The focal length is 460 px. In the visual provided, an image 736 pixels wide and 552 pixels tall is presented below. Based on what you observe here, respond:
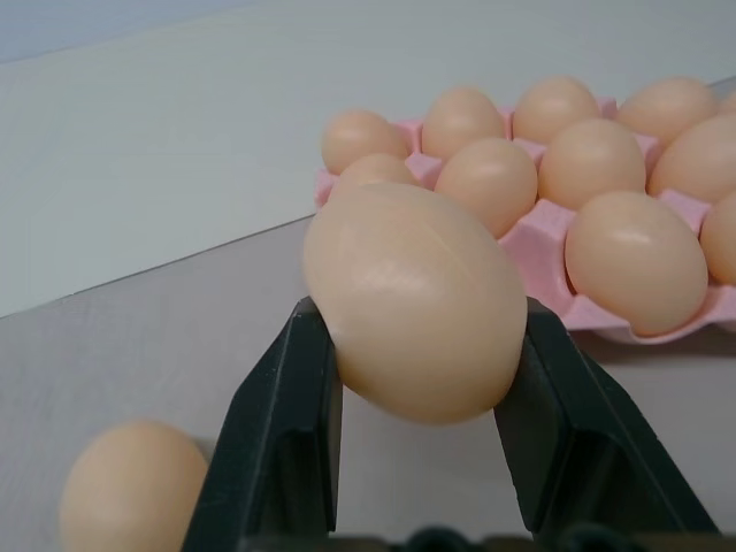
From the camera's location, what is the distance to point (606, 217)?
148mm

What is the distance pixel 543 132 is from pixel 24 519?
24.2cm

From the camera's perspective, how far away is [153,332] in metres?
0.196

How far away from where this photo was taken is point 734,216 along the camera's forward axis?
145mm

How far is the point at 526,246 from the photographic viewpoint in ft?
0.539

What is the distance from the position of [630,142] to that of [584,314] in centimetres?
8.4

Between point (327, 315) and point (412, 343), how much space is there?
16mm

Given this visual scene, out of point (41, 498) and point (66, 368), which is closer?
point (41, 498)

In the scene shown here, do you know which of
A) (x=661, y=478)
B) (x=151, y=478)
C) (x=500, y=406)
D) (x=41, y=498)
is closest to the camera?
(x=661, y=478)

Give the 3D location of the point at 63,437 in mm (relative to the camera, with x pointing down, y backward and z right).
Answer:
(59, -165, -112)

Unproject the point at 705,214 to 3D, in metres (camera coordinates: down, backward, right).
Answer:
(-0.023, -0.158, 0.119)

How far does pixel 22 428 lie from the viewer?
0.553ft

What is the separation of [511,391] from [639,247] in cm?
9.2

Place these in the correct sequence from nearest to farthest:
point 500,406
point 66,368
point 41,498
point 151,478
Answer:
point 500,406 < point 151,478 < point 41,498 < point 66,368

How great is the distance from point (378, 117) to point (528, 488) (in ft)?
0.623

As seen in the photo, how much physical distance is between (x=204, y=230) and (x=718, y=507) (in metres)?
0.237

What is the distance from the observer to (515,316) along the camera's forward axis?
0.246 feet

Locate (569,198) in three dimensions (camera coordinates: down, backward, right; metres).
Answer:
(-0.030, -0.171, 0.077)

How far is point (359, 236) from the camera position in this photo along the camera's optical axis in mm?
80

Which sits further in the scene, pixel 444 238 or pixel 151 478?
pixel 151 478

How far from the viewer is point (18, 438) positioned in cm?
16.6

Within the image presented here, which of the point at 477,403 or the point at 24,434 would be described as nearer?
the point at 477,403

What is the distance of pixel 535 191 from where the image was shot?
178mm
